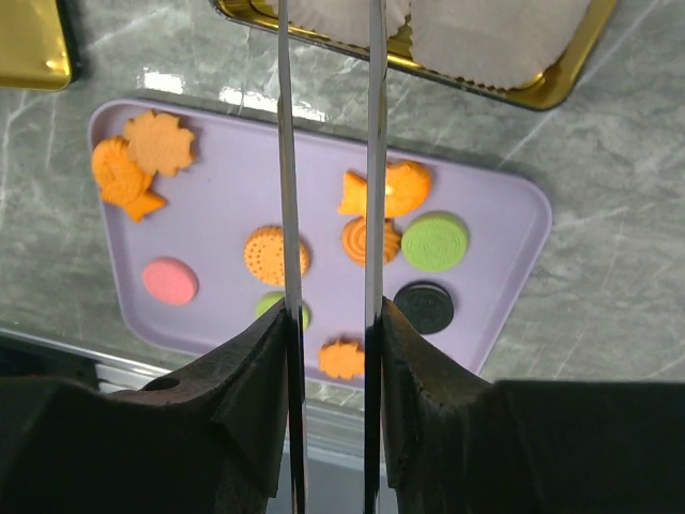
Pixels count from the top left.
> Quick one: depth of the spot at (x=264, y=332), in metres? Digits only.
0.11
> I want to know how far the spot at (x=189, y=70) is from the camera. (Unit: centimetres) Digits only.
25
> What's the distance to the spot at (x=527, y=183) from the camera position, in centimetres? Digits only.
26
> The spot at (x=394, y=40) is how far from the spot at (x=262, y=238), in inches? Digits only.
6
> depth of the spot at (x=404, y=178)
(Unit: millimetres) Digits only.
257
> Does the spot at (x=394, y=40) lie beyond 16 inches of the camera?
nope
